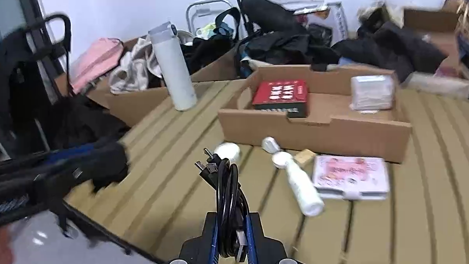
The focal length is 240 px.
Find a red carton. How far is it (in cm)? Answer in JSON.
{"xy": [281, 94], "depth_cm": 46.4}
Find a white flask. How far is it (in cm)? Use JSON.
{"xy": [174, 73], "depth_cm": 52.8}
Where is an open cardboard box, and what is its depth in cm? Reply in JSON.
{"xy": [314, 127], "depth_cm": 32.9}
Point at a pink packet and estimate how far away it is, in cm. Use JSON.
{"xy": [351, 176], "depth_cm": 28.9}
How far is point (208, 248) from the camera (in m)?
0.088
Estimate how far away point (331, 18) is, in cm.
79.2
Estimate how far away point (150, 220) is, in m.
0.335
